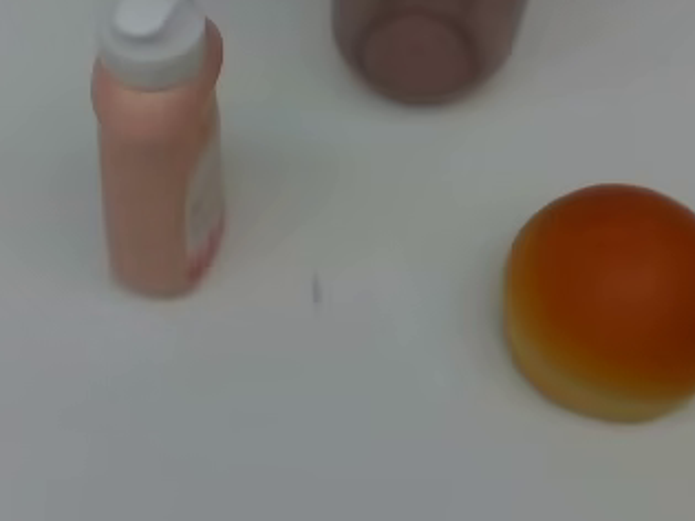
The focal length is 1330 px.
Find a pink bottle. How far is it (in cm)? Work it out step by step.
Pixel: (159, 151)
Opposite edges: (98, 141), (220, 139)
Size in pixels = √((220 − 98)² + (141 − 139)²) = 122 px
Physical size ≈ 3.5 cm
Distance = focal length × physical size / size in pixels = 1330 × 3.5 / 122 = 38.2 cm
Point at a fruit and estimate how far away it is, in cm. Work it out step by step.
Pixel: (621, 301)
Opposite edges: (623, 186), (623, 420)
Size in pixels = 420 − 186 = 234 px
Physical size ≈ 6.7 cm
Distance = focal length × physical size / size in pixels = 1330 × 6.7 / 234 = 38.1 cm
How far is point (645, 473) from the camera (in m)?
0.386
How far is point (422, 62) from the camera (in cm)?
43.3
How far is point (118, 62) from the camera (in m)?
0.329
